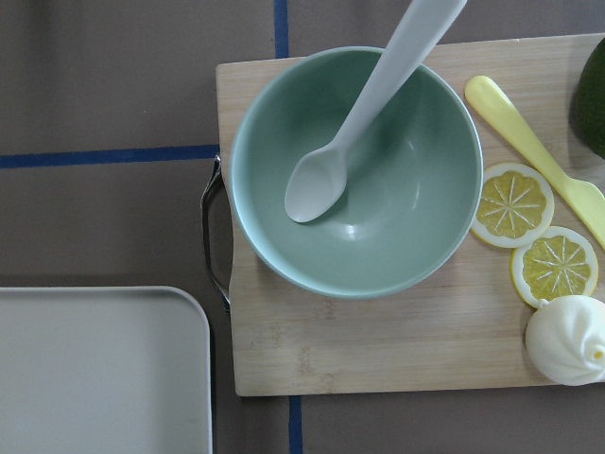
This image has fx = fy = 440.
Prompt: From the camera, how far is the spot at (226, 248)? Use a full sentence.
Response: The range from the camera to the spot at (226, 248) is 32.8 centimeters.

Prompt: Compute the depth of the spot at (455, 74) in camera coordinates. Use a full sentence.
Response: Relative to the camera, the spot at (455, 74) sits at a depth of 30.3 centimeters.

Prompt: In terms of distance to the camera, which is greater: the spot at (395, 258) or the spot at (100, 239)? Use a full sentence.
Response: As for the spot at (395, 258) and the spot at (100, 239), the farther away is the spot at (100, 239).

